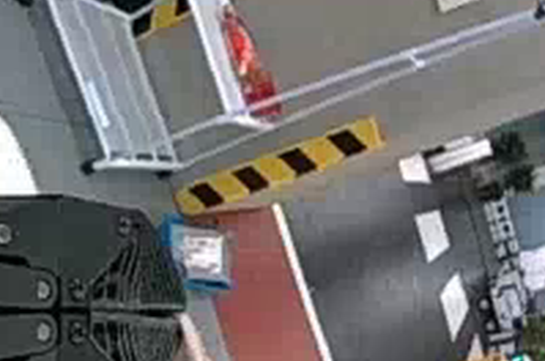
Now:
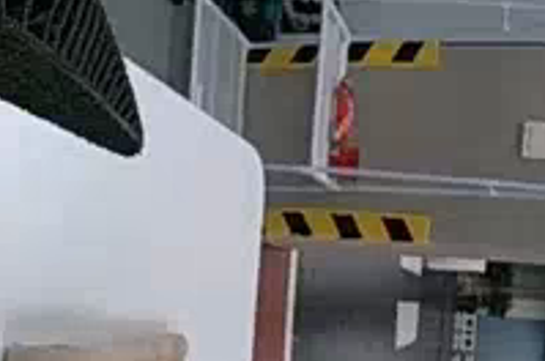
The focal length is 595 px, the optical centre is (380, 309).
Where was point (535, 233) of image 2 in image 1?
[484, 88]
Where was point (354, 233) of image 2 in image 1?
[309, 165]
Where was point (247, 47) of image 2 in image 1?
[129, 20]
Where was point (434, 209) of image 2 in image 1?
[372, 106]
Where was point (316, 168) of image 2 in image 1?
[233, 113]
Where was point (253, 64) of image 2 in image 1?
[141, 35]
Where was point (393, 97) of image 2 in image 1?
[286, 8]
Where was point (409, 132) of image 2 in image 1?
[317, 38]
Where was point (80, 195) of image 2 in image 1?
out of view
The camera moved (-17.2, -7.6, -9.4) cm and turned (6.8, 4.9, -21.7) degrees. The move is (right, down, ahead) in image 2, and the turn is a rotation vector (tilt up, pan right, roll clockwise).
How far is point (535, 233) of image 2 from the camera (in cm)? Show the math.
In image 1: (484, 88)
Lens distortion: small
With the camera's turn undone = (484, 88) rotated by (-6.8, -4.9, 21.7) degrees = (489, 208)
Parallax in x = 489 - 535 = -46 px
Pixels from centre = 489 - 380 = 109 px
Depth = (focal length * move right - pixels from centre * move ahead) / parallax = (595 * (-17.2) - 109 * (-9.4)) / (-46) = (-10234 - (-1024.6)) / (-46) = -9209.4 / (-46) = 200.2 cm
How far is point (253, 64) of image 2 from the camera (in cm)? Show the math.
In image 1: (141, 35)
Lens distortion: small
With the camera's turn undone = (141, 35) rotated by (-6.8, -4.9, 21.7) degrees = (200, 33)
Parallax in x = 200 - 253 = -53 px
Pixels from centre = 200 - 380 = -180 px
Depth = (focal length * move right - pixels from centre * move ahead) / parallax = (595 * (-17.2) - (-180) * (-9.4)) / (-53) = (-10234 - 1692) / (-53) = -11926 / (-53) = 225.0 cm
